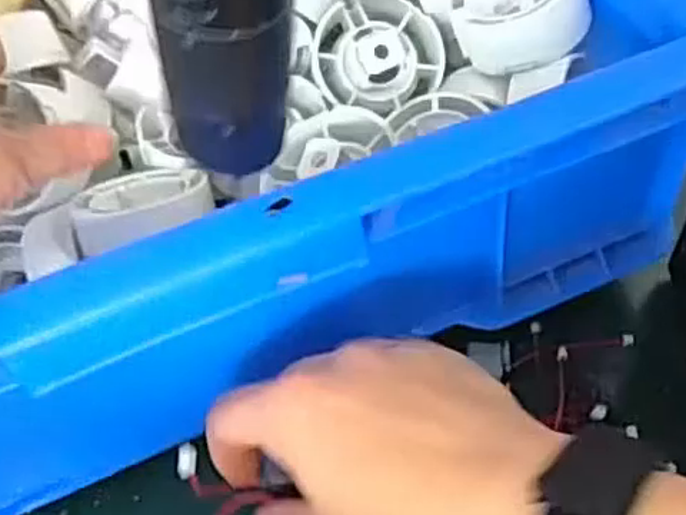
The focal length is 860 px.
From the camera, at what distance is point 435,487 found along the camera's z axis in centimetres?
22.7

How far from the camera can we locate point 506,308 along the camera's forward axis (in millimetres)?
357

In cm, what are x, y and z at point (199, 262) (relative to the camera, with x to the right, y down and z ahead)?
(-4.1, 0.2, 26.4)

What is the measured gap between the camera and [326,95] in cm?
36.4

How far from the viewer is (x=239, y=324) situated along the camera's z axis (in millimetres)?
330

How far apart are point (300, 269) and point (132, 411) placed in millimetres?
108

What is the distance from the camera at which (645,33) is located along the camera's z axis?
31.6 cm

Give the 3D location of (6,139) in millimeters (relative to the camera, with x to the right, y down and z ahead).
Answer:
(-109, -38, 301)

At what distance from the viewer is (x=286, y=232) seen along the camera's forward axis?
266 millimetres

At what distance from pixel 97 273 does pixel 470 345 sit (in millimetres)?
174

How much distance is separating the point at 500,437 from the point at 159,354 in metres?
0.144

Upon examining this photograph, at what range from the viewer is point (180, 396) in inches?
13.42

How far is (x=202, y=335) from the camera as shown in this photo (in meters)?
0.329

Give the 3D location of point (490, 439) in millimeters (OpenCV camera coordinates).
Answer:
(42, 51, 238)

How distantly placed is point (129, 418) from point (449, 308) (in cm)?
13.5

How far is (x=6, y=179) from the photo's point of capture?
294mm
